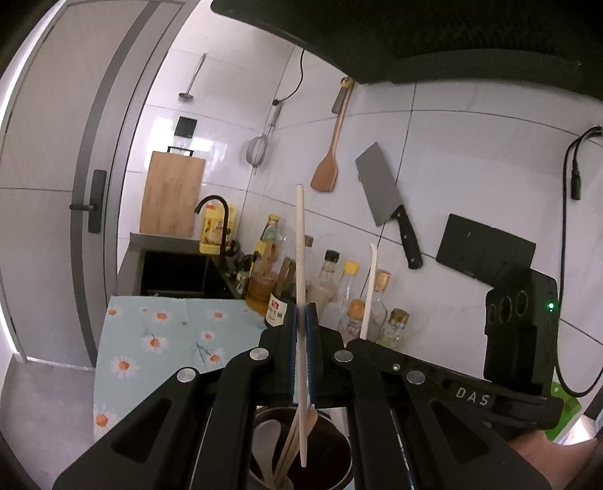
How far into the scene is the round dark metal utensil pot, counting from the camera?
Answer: approx. 16 centimetres
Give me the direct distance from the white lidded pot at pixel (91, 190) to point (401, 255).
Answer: This image doesn't seem to have a white lidded pot in it.
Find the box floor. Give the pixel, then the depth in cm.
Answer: I can't find the box floor in this picture.
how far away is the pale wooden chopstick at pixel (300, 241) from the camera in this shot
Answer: approx. 13 centimetres
